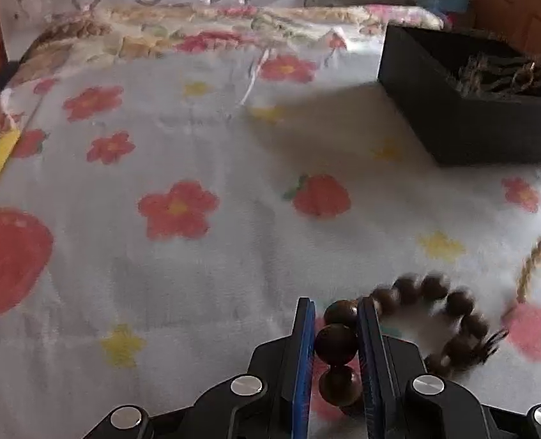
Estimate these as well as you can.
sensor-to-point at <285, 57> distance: 34.7 cm
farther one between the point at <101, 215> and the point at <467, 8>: the point at <467, 8>
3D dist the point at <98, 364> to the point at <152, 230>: 7.6 cm
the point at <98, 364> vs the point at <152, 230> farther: the point at <152, 230>
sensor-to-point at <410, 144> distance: 26.0 cm
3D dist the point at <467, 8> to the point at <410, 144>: 186.1 cm
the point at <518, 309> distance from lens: 16.7 cm
